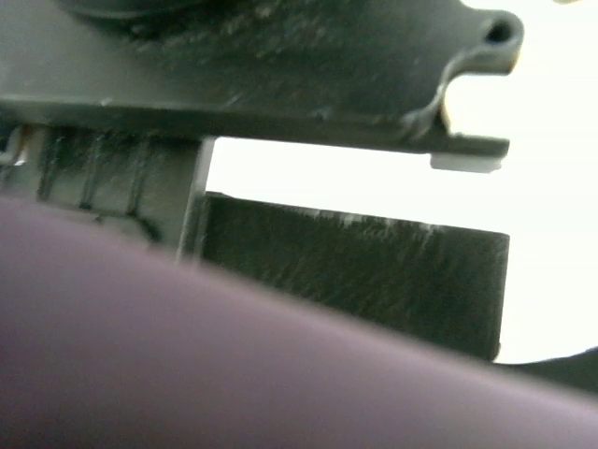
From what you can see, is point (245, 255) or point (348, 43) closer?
point (348, 43)

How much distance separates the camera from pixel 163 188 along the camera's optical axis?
5.7cm

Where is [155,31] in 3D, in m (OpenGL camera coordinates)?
(-0.016, 0.022, -0.041)

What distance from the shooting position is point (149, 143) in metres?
0.058

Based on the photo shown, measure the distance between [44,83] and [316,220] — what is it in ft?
0.127

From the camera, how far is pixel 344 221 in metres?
0.054

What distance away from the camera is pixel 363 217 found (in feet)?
0.174

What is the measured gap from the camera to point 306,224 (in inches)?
2.16

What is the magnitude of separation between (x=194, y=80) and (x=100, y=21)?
0.015 m

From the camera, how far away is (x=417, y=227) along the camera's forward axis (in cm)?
5.1

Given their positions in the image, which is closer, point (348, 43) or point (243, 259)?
point (348, 43)

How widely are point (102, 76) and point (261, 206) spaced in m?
0.027

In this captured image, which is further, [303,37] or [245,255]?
[245,255]

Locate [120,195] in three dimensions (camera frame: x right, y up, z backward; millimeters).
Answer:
(-29, 6, -59)

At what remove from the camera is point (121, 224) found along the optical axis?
5.8 cm

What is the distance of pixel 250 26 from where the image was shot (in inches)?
1.49

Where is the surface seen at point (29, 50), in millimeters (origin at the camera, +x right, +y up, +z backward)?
(-33, 22, -44)

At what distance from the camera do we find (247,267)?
0.186 feet
